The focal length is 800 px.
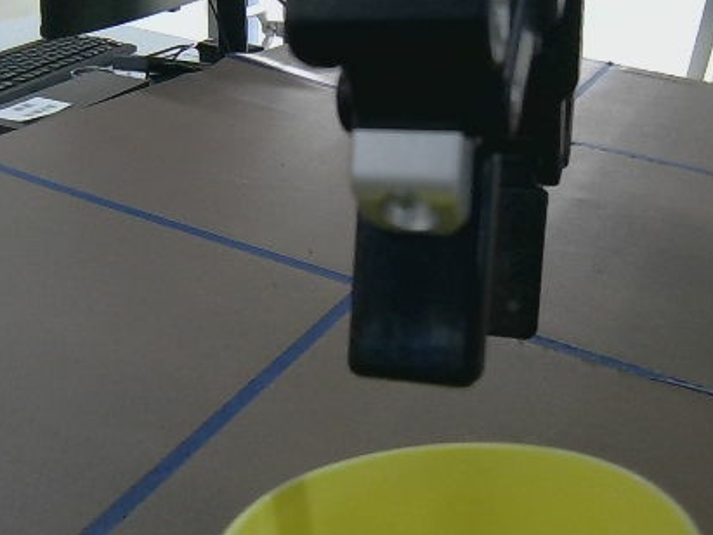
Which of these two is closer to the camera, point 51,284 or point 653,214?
point 51,284

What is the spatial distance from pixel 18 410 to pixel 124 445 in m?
0.063

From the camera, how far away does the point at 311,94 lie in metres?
0.926

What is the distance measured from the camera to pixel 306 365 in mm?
468

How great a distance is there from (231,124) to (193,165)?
11.6cm

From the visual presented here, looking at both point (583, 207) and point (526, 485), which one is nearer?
point (526, 485)

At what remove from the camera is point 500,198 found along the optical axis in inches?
7.03

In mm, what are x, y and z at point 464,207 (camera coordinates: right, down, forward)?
(14, -8, 107)

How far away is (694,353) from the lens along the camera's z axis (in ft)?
1.656

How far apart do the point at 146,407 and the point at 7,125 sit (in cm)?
54.2

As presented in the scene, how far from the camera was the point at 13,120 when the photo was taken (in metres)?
0.868

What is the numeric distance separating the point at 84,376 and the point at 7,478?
0.268 feet

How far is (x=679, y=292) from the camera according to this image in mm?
576

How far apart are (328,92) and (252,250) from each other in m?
0.399

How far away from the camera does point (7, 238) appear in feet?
1.902

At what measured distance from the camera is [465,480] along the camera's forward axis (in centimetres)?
15.2

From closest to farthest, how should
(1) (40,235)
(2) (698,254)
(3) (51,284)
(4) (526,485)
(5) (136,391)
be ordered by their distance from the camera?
1. (4) (526,485)
2. (5) (136,391)
3. (3) (51,284)
4. (1) (40,235)
5. (2) (698,254)

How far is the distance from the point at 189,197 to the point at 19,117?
0.327 meters

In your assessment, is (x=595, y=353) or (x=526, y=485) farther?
(x=595, y=353)

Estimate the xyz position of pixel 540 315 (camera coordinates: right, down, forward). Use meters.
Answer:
(0.124, 0.032, 0.534)

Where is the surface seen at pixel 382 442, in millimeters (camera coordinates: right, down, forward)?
(13, 90, 413)

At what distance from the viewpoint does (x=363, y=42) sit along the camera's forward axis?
90 mm

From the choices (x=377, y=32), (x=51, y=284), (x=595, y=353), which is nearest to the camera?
(x=377, y=32)
